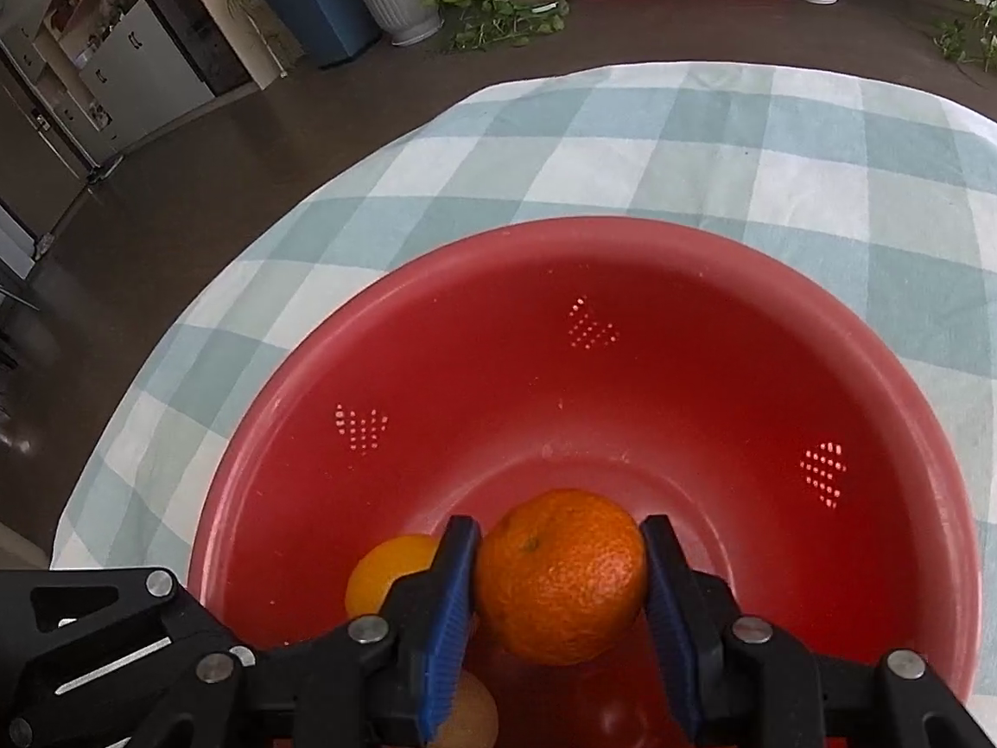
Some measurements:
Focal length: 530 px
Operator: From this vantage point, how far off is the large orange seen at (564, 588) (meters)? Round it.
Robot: 0.10 m from the camera.
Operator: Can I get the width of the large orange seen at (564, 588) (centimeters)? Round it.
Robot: Approximately 4 cm.
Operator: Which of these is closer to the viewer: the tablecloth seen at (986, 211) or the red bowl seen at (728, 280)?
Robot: The red bowl is closer to the camera.
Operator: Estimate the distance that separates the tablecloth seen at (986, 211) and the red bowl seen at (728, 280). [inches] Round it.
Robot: They're about 7 in apart.
